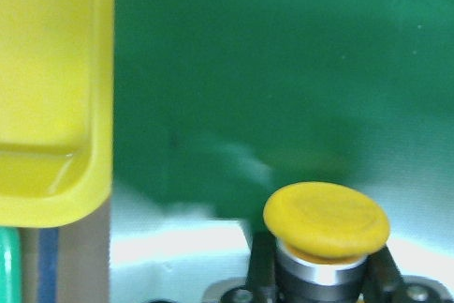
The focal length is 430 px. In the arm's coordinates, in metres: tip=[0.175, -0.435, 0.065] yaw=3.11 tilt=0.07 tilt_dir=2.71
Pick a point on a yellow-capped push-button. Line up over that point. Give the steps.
Yellow-capped push-button: at (323, 219)
Spot straight below the gripper: (317, 262)
Gap right in the image ≈ -0.001 m
Gap up in the image ≈ 0.026 m
Image right, in the arm's axes = (cos(yaw), sin(yaw)) = (cos(3.11), sin(3.11)) = (-1.000, 0.032)
Image up, in the arm's axes = (-sin(yaw), cos(yaw)) = (-0.032, -1.000)
Move = gap right * image right + gap up * image up = -0.001 * (-1.000, 0.032) + 0.026 * (-0.032, -1.000) = (0.000, -0.026) m
New position = tip + move = (0.175, -0.435) + (0.000, -0.026) = (0.175, -0.461) m
Distance to move = sqrt(0.000^2 + (-0.026)^2) = 0.026 m
Already lined up (within 0.02 m)? 0.026 >= 0.02, so no
